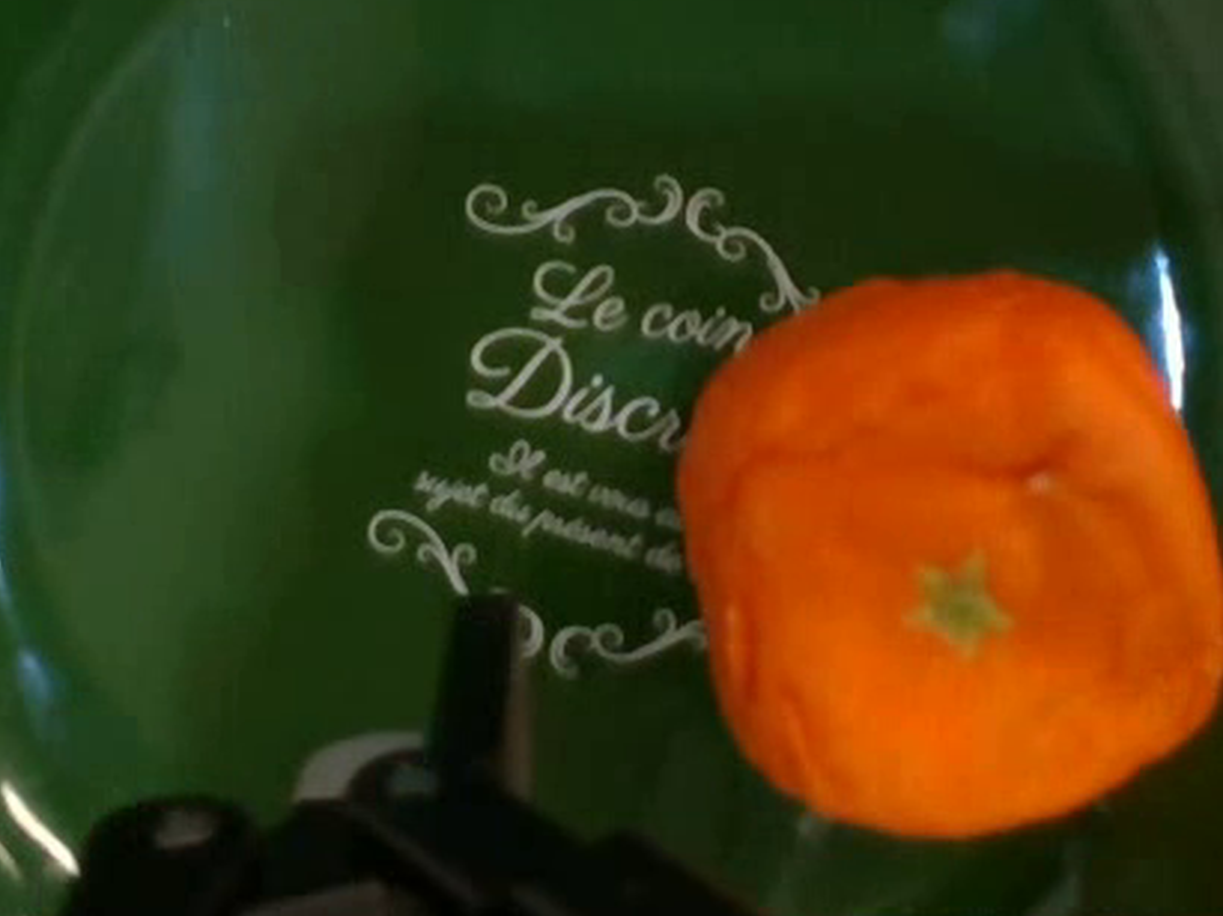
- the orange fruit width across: 5 centimeters.
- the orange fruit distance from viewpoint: 19 centimeters.
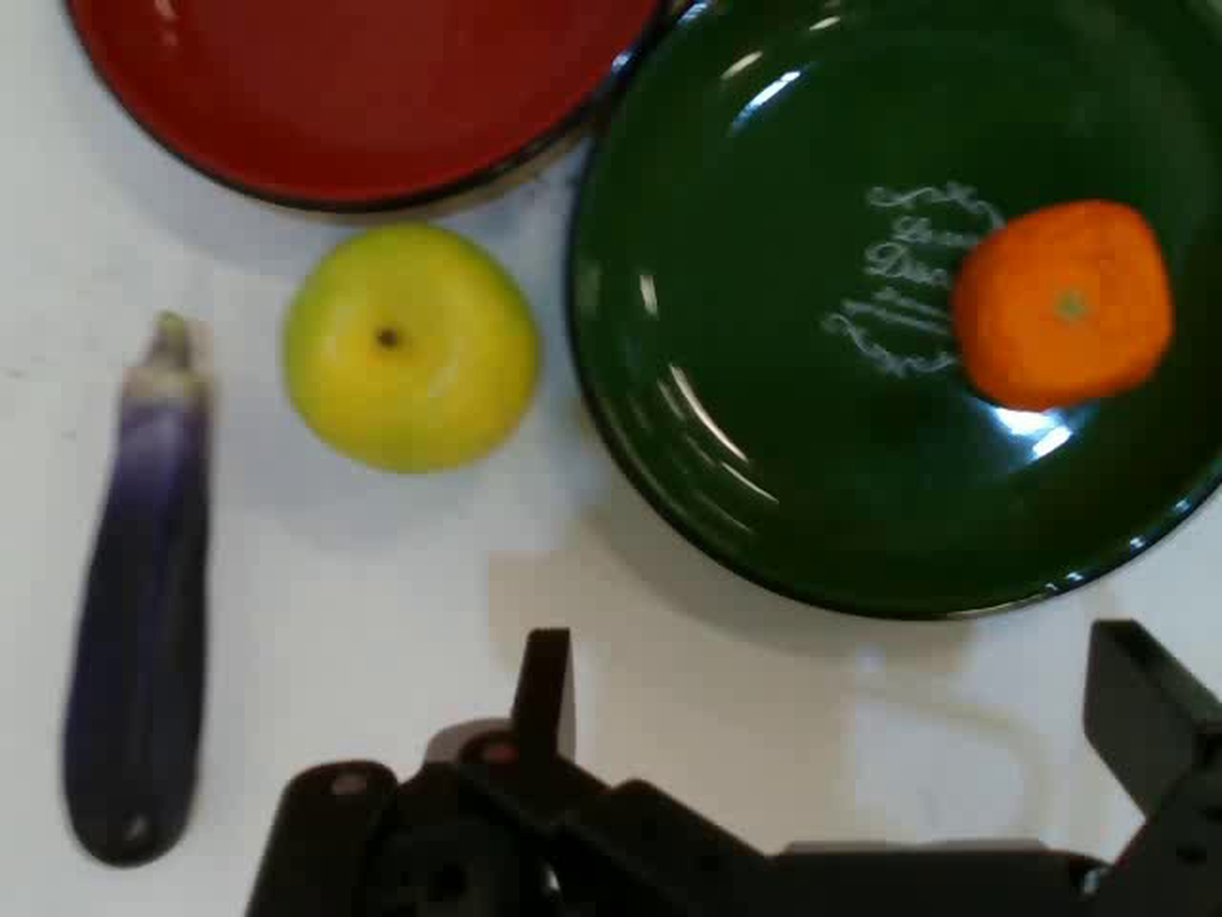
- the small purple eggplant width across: 5 centimeters.
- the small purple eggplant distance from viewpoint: 44 centimeters.
